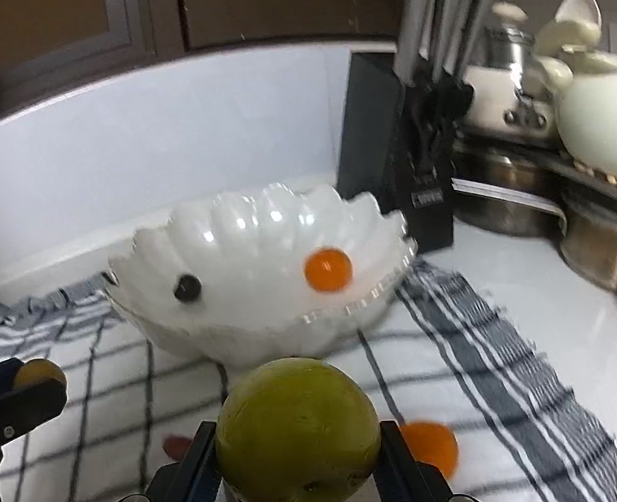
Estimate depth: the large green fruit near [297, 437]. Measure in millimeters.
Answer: about 87 millimeters
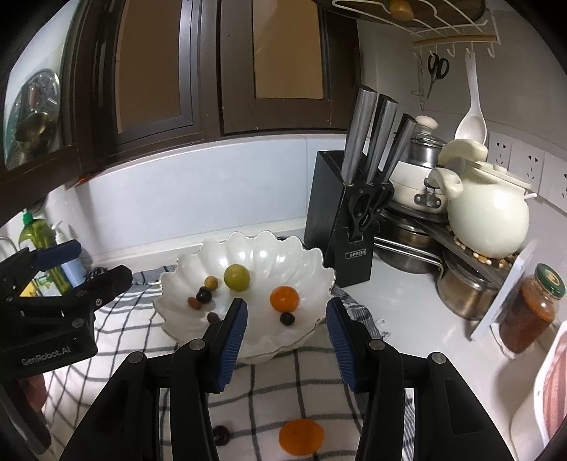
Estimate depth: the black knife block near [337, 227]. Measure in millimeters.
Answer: about 337 millimeters
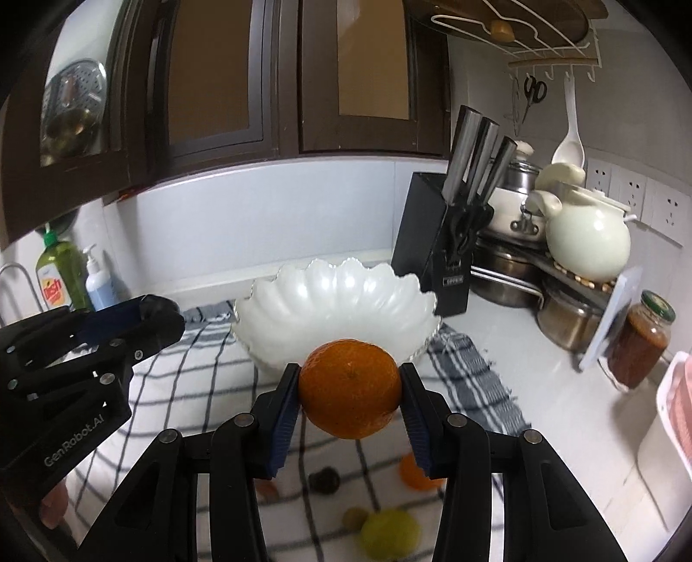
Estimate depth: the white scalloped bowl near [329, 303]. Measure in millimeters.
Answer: about 457 millimeters
